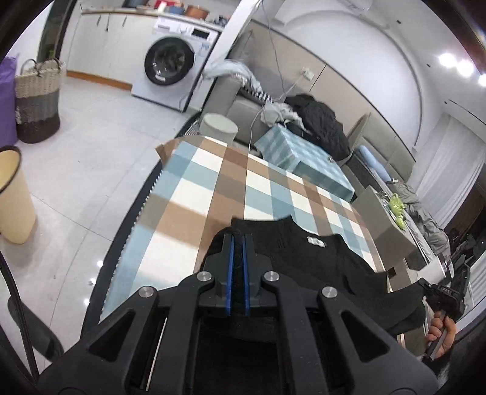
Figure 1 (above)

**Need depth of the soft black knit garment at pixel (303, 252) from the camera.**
12.9 inches

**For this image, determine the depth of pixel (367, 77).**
75.6 inches

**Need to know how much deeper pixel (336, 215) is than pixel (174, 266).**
12.0 inches

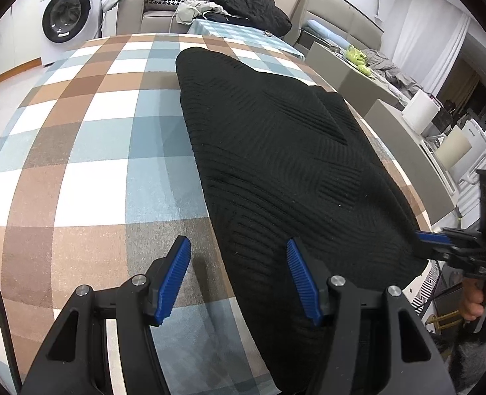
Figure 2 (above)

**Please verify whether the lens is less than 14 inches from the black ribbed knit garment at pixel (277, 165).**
yes

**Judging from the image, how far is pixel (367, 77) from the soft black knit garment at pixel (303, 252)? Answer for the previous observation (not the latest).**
120.2 inches

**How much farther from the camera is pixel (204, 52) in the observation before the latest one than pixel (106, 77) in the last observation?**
43.6 inches

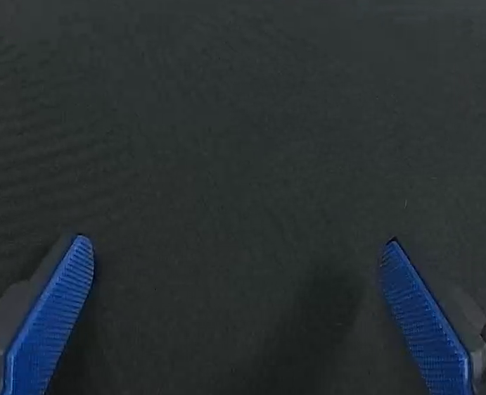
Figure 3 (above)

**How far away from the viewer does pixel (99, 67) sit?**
5.6 inches

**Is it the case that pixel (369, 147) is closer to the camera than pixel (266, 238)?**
no

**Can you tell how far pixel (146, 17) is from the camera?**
6.1 inches

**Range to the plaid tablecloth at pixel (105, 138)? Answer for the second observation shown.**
7.1 inches

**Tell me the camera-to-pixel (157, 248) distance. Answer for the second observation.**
5.6 inches

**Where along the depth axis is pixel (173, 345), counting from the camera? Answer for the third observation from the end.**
1.6 inches

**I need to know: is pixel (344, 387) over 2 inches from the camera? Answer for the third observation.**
yes

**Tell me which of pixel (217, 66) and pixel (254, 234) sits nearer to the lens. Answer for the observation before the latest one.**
pixel (254, 234)

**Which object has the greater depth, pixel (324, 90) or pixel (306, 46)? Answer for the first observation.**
pixel (324, 90)

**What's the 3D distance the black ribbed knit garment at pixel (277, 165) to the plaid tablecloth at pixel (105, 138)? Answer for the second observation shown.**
7.2 inches

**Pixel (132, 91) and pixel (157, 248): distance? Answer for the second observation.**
9.1 inches

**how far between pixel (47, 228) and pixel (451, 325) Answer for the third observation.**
4.2 inches

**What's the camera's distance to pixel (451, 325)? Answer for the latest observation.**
3.1 inches

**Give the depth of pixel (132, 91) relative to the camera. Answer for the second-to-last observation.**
9.2 inches

